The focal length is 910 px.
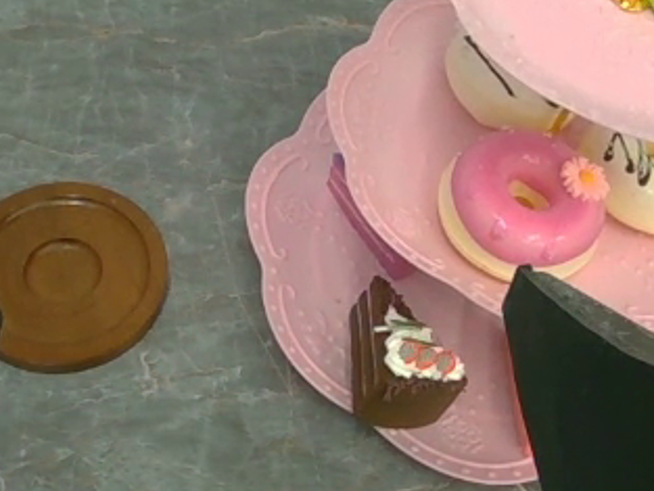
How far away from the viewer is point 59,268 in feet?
1.531

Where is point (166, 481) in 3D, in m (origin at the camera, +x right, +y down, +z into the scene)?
(-0.076, 0.109, 0.423)

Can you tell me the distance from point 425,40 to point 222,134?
0.149 meters

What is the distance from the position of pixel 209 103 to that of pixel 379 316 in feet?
0.617

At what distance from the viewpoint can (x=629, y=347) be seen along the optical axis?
11.0 centimetres

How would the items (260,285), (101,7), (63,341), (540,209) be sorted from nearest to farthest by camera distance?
1. (540,209)
2. (63,341)
3. (260,285)
4. (101,7)

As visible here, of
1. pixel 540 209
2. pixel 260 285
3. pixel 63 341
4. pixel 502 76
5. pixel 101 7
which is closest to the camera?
pixel 540 209

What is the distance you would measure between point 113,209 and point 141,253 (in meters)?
0.031

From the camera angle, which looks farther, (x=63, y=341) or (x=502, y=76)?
(x=63, y=341)

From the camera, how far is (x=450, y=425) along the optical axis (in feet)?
1.489

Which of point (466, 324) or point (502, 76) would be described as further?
point (466, 324)

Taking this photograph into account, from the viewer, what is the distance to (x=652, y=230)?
0.399 m

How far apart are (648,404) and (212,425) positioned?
0.359 m

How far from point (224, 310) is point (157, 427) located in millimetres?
72

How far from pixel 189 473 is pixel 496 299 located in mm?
167

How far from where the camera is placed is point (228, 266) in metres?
0.490

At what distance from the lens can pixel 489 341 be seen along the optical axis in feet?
1.608

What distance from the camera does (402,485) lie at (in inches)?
17.36

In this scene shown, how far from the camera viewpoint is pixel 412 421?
1.437ft

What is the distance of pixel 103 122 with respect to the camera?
0.531 metres

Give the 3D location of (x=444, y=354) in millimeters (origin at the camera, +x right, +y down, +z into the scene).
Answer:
(53, 50, 429)

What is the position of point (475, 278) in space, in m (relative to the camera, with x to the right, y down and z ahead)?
(0.060, 0.013, 0.377)
